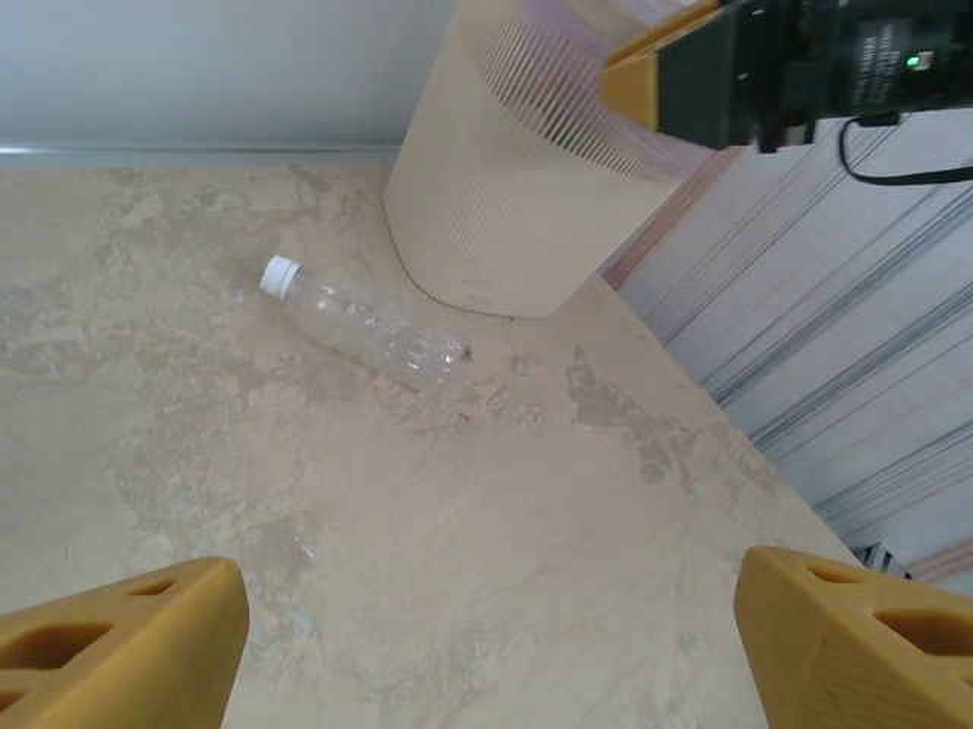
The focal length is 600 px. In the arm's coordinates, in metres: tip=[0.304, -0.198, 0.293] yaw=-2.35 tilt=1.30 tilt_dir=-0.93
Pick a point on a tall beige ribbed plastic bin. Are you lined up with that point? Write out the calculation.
Tall beige ribbed plastic bin: pixel (502, 183)
Where the gripper would land if lowered vertically: below the picture
Offset right in the picture ≈ 0.079 m
Offset up in the picture ≈ 0.410 m
Picture right, in the arm's axes = (cos(yaw), sin(yaw)) = (cos(-2.35), sin(-2.35)) = (-0.703, -0.711)
Picture up, in the arm's axes = (-sin(yaw), cos(yaw)) = (0.711, -0.703)
Move = offset right × picture right + offset up × picture up = 0.079 × (-0.703, -0.711) + 0.410 × (0.711, -0.703) = (0.236, -0.344) m
New position = tip + move = (0.304, -0.198) + (0.236, -0.344) = (0.540, -0.542) m
Length of the move = √(0.236² + (-0.344)²) = 0.417 m
Lined up (within 0.02 m)? 0.417 ≥ 0.02, so no
